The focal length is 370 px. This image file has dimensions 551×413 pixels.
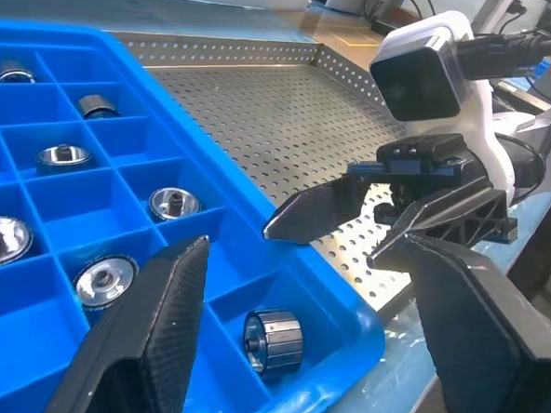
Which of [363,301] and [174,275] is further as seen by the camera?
[363,301]

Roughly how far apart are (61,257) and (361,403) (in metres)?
0.15

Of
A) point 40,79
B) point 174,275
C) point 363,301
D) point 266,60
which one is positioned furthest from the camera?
point 266,60

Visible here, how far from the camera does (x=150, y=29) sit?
20.47 inches

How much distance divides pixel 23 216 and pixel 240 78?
37.1 cm

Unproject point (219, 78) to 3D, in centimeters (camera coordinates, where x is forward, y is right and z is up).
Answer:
(48.3, -7.4, 16.8)

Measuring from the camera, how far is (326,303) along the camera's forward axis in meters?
0.18

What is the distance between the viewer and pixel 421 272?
0.09 m

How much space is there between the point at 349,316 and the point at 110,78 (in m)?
0.28

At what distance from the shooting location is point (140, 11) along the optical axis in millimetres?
559

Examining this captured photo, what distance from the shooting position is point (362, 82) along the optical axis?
1.984 ft

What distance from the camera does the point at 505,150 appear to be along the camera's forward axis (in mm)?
209

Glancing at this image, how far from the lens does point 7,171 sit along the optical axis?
0.22 meters

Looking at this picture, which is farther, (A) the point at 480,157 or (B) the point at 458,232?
(A) the point at 480,157

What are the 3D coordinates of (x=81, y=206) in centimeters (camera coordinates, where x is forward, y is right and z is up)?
(22.5, -12.1, 0.0)

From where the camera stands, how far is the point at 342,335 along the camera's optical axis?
0.17 m

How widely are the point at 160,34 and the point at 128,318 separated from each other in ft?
1.50

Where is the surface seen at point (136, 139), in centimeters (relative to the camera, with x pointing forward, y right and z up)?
(28.7, -10.9, 5.2)

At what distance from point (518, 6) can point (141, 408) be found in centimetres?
113.5

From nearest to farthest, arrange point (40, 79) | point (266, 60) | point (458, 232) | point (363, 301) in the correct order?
point (458, 232) → point (363, 301) → point (40, 79) → point (266, 60)

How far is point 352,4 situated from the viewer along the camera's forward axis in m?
1.05

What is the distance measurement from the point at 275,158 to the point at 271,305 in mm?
202

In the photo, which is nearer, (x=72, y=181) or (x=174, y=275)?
(x=174, y=275)
